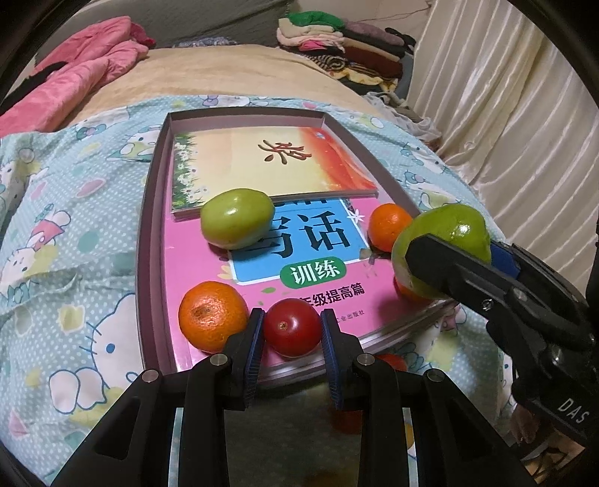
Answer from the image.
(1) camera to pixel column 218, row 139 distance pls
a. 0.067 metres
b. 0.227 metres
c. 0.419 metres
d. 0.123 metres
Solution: b
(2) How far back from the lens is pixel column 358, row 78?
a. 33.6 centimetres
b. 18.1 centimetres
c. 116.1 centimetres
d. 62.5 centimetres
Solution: c
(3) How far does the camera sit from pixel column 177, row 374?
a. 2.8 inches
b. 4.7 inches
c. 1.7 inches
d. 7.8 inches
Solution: a
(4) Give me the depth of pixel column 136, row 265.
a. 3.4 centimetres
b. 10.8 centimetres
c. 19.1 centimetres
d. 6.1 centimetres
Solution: b
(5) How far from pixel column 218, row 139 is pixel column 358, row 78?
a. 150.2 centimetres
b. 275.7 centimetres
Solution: a
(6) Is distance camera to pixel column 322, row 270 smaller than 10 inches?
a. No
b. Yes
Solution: b
